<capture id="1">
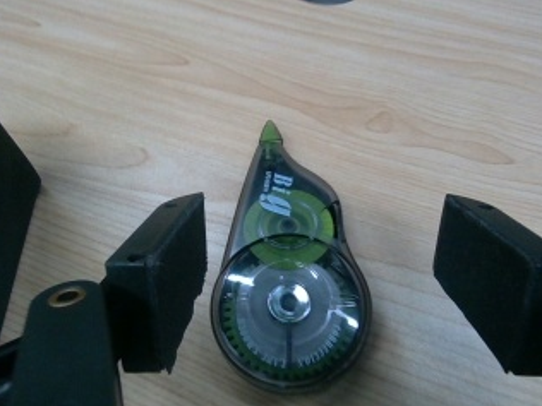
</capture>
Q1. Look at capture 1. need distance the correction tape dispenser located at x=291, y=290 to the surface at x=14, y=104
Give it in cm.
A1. approximately 16.6 cm

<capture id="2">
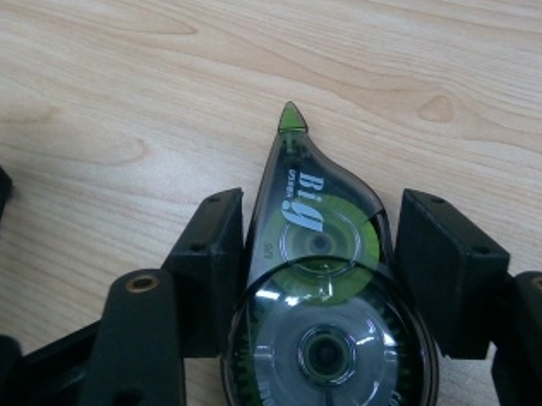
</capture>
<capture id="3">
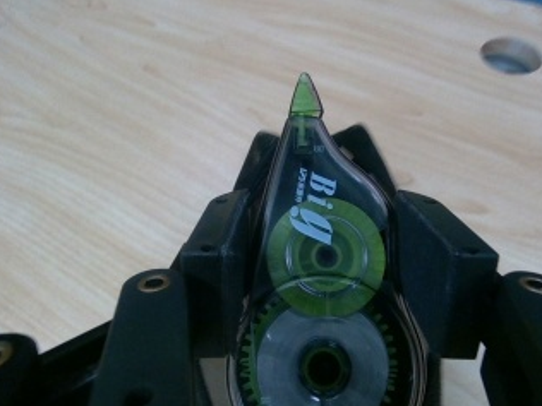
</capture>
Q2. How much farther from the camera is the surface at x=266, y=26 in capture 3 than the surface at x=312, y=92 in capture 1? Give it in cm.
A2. 18.0 cm

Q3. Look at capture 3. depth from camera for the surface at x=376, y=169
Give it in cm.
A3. approximately 18.1 cm

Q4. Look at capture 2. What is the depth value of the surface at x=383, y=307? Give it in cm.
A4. approximately 7.8 cm

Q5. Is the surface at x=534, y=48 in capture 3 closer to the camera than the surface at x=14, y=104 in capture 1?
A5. no

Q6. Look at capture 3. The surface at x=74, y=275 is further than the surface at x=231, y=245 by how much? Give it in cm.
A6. approximately 16.3 cm

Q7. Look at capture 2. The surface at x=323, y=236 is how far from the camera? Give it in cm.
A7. approximately 8.4 cm

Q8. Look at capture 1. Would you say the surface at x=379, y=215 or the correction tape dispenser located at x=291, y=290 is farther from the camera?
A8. the surface at x=379, y=215

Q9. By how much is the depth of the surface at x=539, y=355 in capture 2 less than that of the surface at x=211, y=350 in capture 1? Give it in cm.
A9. 6.8 cm

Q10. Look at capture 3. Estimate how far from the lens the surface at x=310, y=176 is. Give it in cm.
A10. approximately 8.9 cm

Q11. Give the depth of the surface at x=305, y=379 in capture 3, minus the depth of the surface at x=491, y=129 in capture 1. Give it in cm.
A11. -9.1 cm

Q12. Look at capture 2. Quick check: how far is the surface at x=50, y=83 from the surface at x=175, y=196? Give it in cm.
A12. approximately 7.7 cm

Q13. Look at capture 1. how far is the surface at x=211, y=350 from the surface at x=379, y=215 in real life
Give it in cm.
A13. approximately 7.9 cm

